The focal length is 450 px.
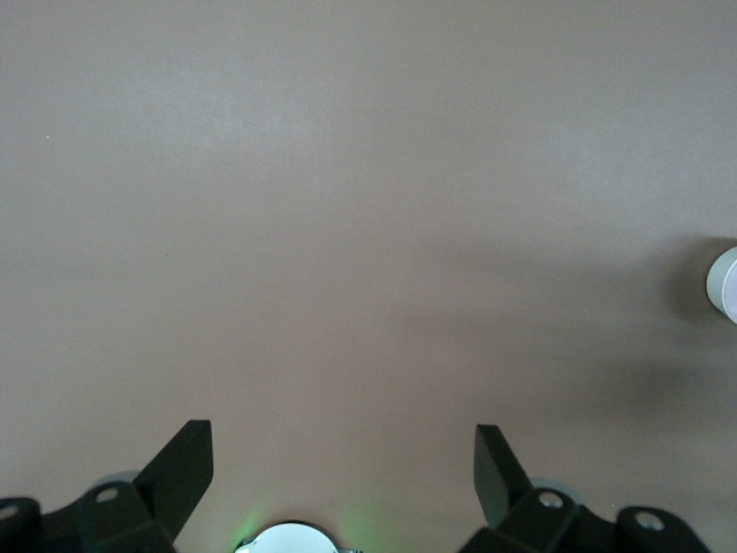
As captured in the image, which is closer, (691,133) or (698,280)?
(691,133)

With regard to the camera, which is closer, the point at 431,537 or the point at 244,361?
the point at 244,361

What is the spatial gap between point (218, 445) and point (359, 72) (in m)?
0.56

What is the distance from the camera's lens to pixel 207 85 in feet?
1.82

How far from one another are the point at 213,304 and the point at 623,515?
58.5 centimetres

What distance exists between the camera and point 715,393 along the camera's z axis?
638 millimetres

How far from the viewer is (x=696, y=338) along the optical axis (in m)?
0.62

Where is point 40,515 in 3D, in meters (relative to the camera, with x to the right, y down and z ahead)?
(-0.077, 0.055, 0.104)

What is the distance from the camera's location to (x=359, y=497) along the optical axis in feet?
2.23

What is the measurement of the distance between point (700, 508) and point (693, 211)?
0.45 metres

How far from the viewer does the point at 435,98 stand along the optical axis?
0.56 m

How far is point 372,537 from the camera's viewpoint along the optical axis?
2.276 feet

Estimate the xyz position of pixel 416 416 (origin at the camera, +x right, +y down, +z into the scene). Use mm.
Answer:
(64, 196, 648)

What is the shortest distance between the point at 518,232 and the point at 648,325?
0.758 feet

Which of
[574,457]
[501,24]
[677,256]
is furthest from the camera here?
[574,457]

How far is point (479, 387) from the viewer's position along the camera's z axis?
2.094 feet

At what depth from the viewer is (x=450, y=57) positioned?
0.55 metres

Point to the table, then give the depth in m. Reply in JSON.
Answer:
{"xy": [343, 439], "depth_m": 0.658}
